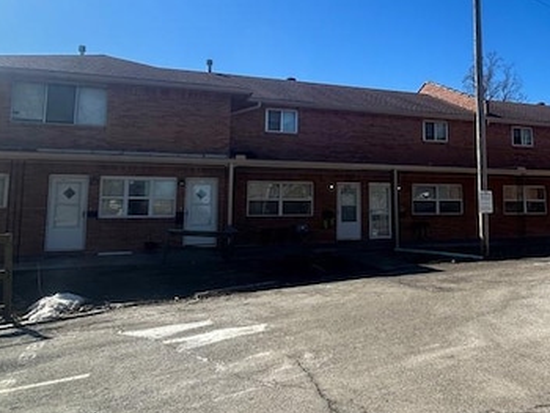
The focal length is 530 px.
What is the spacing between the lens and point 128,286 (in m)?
12.6

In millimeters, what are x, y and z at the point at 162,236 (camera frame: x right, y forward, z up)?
(-3401, 17630, -855)

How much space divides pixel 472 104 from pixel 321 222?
32.7 ft

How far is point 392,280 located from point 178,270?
5552 mm

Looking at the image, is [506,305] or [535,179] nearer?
[506,305]

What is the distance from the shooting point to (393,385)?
4954 millimetres

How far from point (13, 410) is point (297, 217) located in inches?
578

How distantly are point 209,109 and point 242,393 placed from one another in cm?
1429

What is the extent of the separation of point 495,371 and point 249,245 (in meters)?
13.9

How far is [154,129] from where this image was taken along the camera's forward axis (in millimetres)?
17961

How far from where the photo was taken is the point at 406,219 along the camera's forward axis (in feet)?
68.6

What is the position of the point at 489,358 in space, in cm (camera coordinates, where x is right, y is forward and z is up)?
(224, 544, -159)

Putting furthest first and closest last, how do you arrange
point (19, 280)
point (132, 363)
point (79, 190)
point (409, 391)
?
point (79, 190), point (19, 280), point (132, 363), point (409, 391)

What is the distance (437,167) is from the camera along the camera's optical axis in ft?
68.4

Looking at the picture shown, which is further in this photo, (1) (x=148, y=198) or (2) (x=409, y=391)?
(1) (x=148, y=198)

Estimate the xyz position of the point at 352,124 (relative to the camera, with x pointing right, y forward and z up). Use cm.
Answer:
(318, 2115, 334)

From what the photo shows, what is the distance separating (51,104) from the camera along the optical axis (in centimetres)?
1743

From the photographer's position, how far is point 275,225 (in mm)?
19368

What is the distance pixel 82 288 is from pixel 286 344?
6961 millimetres

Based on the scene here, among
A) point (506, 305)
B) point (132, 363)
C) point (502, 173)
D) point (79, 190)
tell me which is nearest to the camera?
point (132, 363)

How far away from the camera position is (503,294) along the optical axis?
914 centimetres

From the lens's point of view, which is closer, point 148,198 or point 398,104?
point 148,198

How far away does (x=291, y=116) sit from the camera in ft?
67.1
